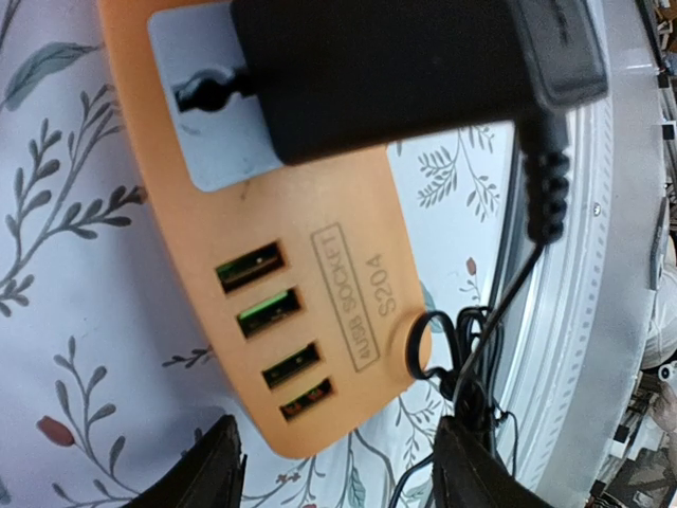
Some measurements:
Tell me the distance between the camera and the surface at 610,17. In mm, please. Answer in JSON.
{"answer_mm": 258}

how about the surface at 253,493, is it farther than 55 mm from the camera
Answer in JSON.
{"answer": true}

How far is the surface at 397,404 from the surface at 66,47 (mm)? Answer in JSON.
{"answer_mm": 156}

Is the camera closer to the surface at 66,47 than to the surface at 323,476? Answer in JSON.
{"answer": true}

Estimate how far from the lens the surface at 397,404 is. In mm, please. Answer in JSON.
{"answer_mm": 128}

